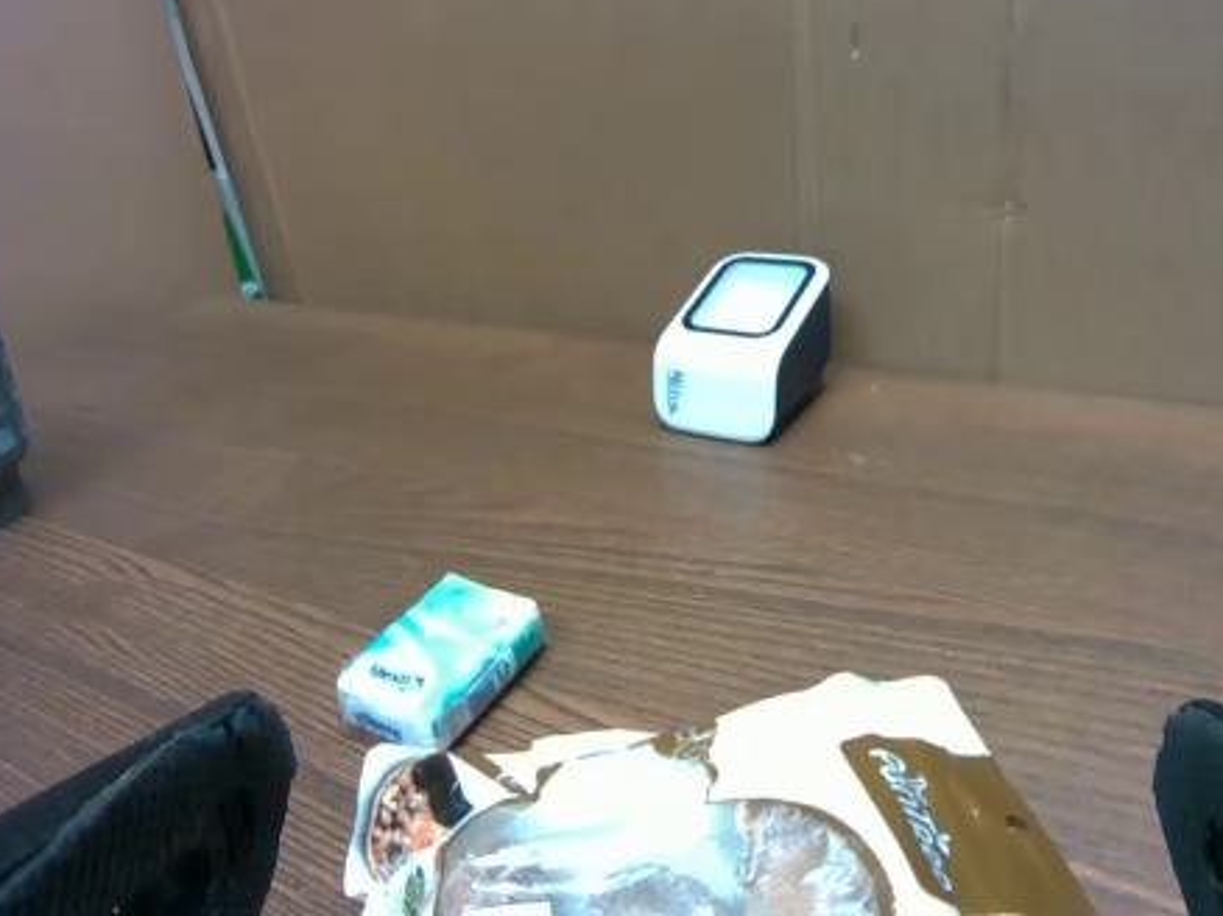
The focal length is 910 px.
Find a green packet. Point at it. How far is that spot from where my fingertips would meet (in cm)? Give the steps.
Where the fingertips would meet: pixel (727, 742), depth ≈ 9.5 cm
Green packet: pixel (431, 674), depth ≈ 35.5 cm
Forward = object depth − fingertip depth = 35.5 − 9.5 = 26.0 cm
Right of the fingertips ≈ -11.7 cm
Down from the fingertips ≈ 6.9 cm
Straight-line distance = √(forward² + right² + down²) = √(26.0² + (-11.7)² + 6.9²) = 29.3 cm
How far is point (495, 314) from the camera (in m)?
0.860
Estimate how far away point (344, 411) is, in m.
0.682
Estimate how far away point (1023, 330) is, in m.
0.617
